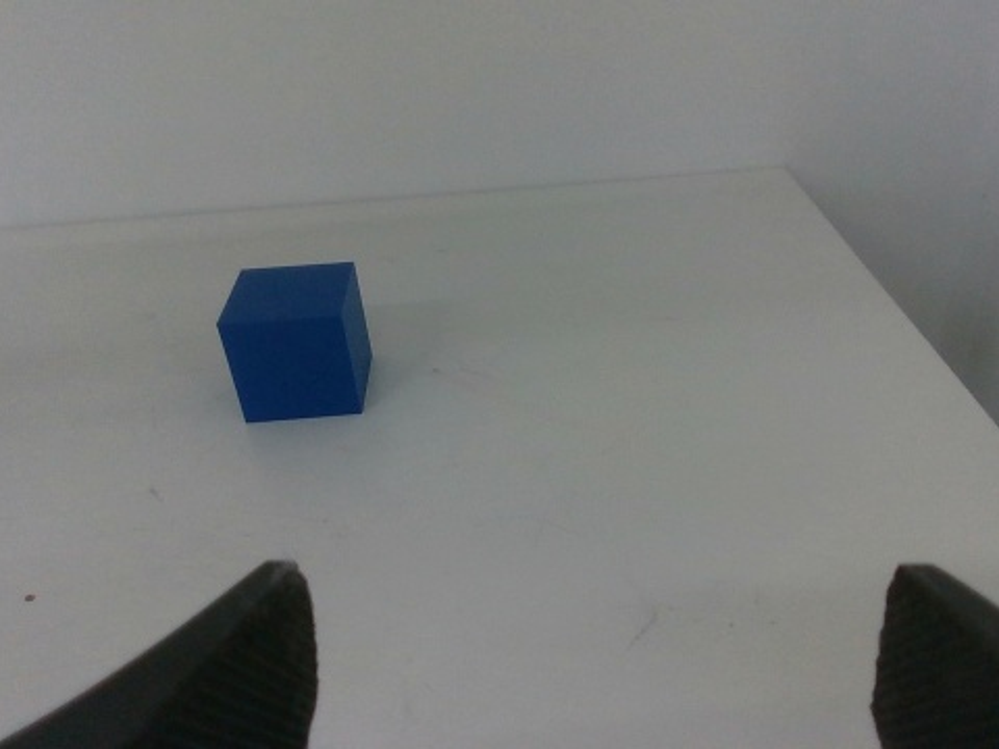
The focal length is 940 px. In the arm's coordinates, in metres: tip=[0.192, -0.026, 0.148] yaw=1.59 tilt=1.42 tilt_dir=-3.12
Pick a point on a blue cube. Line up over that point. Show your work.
Blue cube: pixel (296, 344)
Where the gripper would land: below the picture
Error right in the picture: about -0.116 m
Error up in the picture: about 0.260 m
Picture right, in the arm's axes = (cos(yaw), sin(yaw)) = (cos(1.59), sin(1.59)) = (-0.019, 1.000)
Picture up, in the arm's axes = (-sin(yaw), cos(yaw)) = (-1.000, -0.019)
Move = error right * picture right + error up * picture up = -0.116 * (-0.019, 1.000) + 0.260 * (-1.000, -0.019) = (-0.258, -0.121) m
Goal = tip + move = (0.192, -0.026) + (-0.258, -0.121) = (-0.066, -0.147) m
Distance to move = sqrt((-0.258)^2 + (-0.121)^2) = 0.285 m
Already lined up (within 0.02 m)? 0.285 >= 0.02, so no
